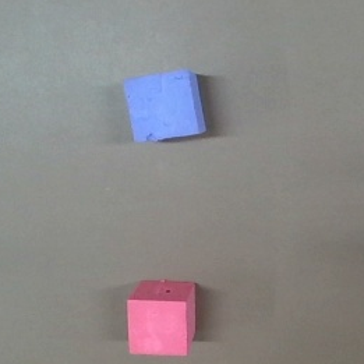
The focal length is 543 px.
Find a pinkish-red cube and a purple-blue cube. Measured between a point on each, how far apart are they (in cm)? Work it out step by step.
Pinkish-red cube: at (162, 319), depth ≈ 54.3 cm
Purple-blue cube: at (166, 106), depth ≈ 49.7 cm
Difference in the image plane ≈ 20.5 cm
Depth difference = 54.3 - 49.7 = 4.6 cm
Total distance = sqrt(difference in the image plane^2 + depth difference^2) = sqrt(20.5^2 + 4.6^2) = 21.0 cm
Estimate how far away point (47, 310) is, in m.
0.605
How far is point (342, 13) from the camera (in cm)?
53.1
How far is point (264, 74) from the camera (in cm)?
54.5
